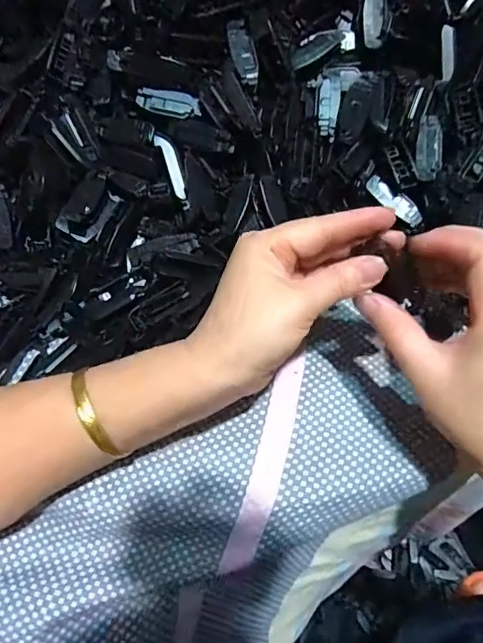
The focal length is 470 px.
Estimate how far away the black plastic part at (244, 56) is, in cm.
32.9
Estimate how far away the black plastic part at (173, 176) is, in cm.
33.1
